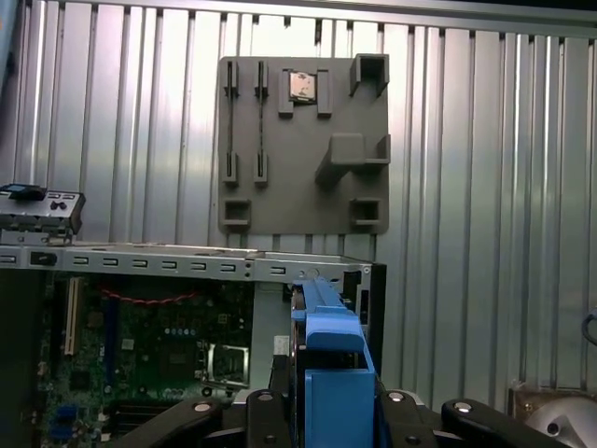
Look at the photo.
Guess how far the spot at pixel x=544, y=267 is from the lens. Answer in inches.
18.2 inches or so.
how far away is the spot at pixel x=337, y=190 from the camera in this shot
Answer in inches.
17.6 inches or so.
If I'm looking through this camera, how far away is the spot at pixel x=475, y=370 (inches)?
Around 17.9 inches.
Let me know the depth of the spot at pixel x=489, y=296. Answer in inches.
It's 18.0 inches away.
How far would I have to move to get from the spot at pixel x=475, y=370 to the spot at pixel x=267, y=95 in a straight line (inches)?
Looks like 16.7 inches.
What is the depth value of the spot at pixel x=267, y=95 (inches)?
Depth: 17.5 inches.
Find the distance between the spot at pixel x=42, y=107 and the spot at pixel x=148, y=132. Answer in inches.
Estimated: 5.2 inches.
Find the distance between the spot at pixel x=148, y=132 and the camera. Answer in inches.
Approximately 17.6 inches.
